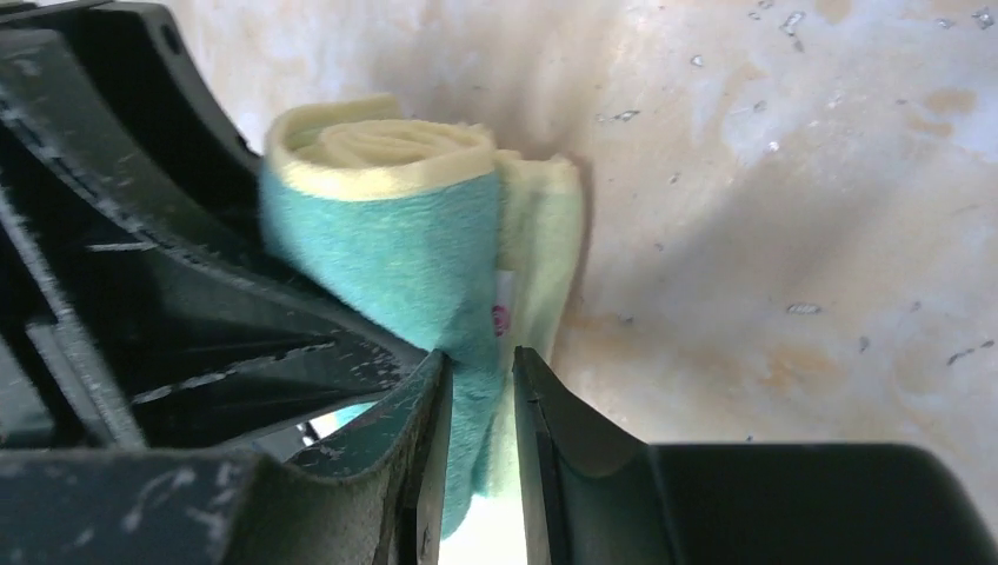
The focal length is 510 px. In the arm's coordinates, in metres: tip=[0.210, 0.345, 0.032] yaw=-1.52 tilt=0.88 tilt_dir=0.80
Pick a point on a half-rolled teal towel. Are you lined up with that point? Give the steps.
Half-rolled teal towel: at (379, 181)
Going straight down, the gripper lands at: (485, 355)
Gap right in the image ≈ 0.000 m
Gap up in the image ≈ 0.052 m
Image right, in the arm's axes = (cos(yaw), sin(yaw)) = (cos(-1.52), sin(-1.52)) = (0.051, -0.999)
Image up, in the arm's axes = (-sin(yaw), cos(yaw)) = (0.999, 0.051)
Move = gap right * image right + gap up * image up = 0.000 * (0.051, -0.999) + 0.052 * (0.999, 0.051) = (0.052, 0.003) m
New position = tip + move = (0.210, 0.345) + (0.052, 0.003) = (0.262, 0.348) m
Distance to move = sqrt(0.052^2 + 0.003^2) = 0.052 m
Lined up (within 0.02 m)? 0.052 >= 0.02, so no
